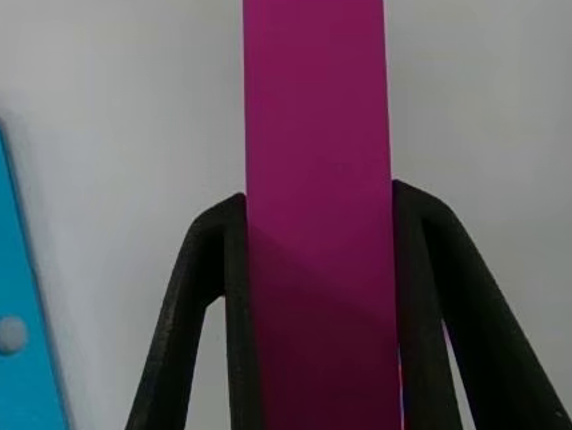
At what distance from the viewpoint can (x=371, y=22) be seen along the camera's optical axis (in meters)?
0.125

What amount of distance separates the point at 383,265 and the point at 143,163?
11.9cm

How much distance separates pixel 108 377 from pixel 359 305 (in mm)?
112

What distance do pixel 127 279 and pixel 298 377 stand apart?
0.110m

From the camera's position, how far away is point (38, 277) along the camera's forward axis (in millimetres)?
216

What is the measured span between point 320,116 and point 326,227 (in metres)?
0.016

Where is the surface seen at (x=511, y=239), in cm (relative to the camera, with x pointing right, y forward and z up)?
(6.0, 23.4, -0.7)

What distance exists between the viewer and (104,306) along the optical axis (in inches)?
8.55

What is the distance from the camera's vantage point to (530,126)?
9.50 inches

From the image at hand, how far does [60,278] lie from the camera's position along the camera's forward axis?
217 millimetres

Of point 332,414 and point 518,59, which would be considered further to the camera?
point 518,59

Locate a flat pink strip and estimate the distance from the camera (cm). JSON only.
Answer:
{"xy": [316, 168], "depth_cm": 12.2}

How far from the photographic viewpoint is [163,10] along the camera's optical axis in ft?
0.771

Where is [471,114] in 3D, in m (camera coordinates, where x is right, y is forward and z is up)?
(0.050, 0.240, 0.027)

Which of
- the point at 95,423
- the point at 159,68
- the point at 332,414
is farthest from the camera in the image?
the point at 159,68

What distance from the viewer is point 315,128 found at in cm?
12.3

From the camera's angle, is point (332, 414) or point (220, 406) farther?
point (220, 406)

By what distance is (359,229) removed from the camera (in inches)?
4.76
